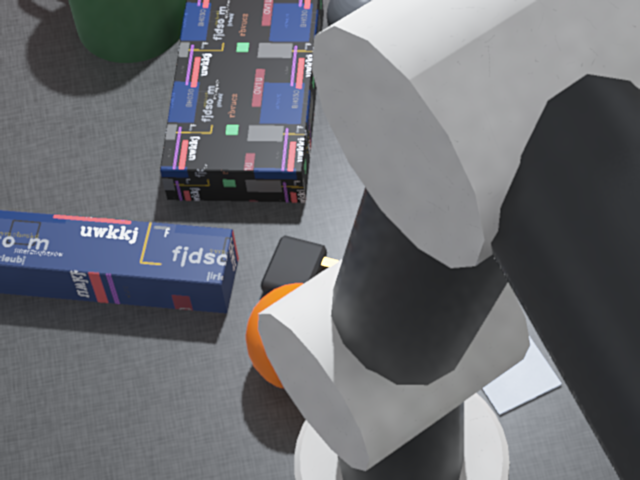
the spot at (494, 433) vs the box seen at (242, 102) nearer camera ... spot at (494, 433)
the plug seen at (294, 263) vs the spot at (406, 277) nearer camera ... spot at (406, 277)
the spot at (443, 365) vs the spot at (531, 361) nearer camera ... spot at (443, 365)
